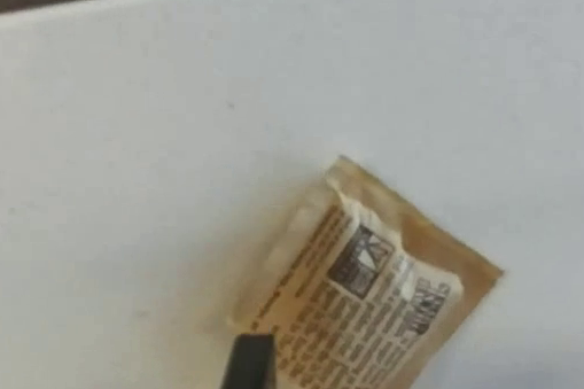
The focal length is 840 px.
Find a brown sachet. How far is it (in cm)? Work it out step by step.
Position in the image: (371, 309)
Edges: (274, 232), (430, 361)
Apparent span = sqrt((430 - 274)^2 + (361 - 232)^2) = 202 px
True span: about 4.8 cm
Depth = focal length * true span / apparent span = 840 * 4.8 / 202 = 20.0 cm
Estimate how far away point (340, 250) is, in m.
0.188
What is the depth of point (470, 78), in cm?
18.1
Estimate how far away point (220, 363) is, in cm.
20.8
